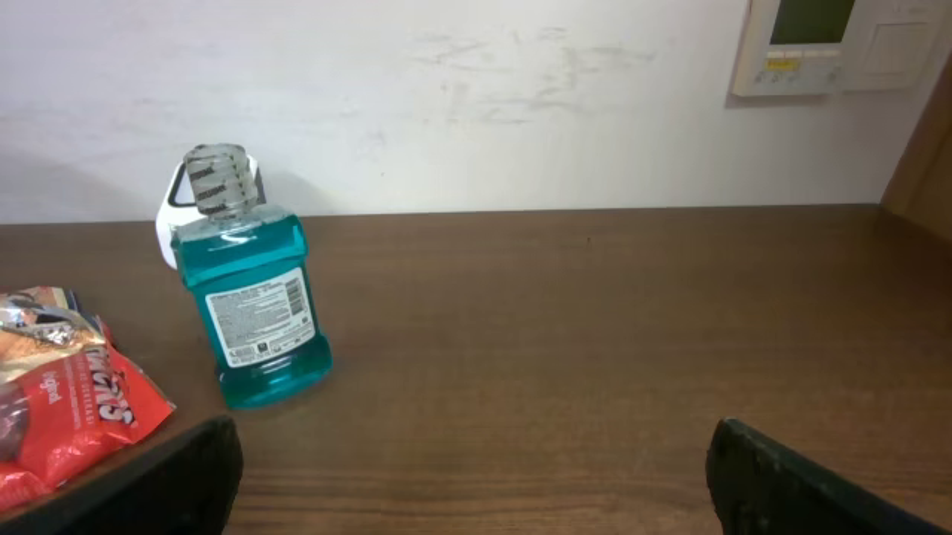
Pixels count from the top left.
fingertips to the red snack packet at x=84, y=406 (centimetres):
31
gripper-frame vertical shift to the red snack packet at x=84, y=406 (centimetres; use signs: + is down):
13
